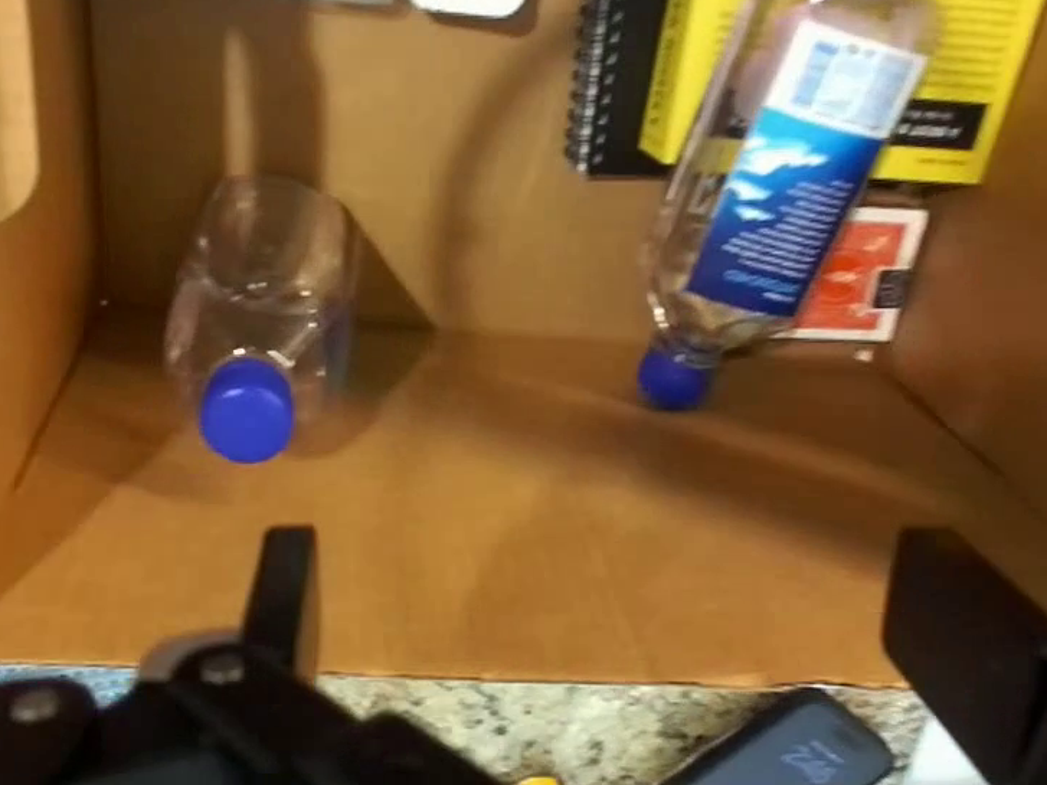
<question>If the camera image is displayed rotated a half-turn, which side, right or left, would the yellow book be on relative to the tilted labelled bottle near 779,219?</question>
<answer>Left</answer>
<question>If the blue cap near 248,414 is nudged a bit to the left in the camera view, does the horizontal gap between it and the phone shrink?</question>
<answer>No</answer>
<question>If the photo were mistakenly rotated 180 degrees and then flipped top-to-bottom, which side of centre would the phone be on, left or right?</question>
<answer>Left</answer>
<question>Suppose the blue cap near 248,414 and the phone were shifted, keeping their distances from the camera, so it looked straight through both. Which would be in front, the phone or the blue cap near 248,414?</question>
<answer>The blue cap</answer>
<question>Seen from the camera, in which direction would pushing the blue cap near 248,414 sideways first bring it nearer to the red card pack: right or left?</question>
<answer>Right</answer>
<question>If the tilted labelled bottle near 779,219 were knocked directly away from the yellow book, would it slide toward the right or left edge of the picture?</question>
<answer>Left</answer>
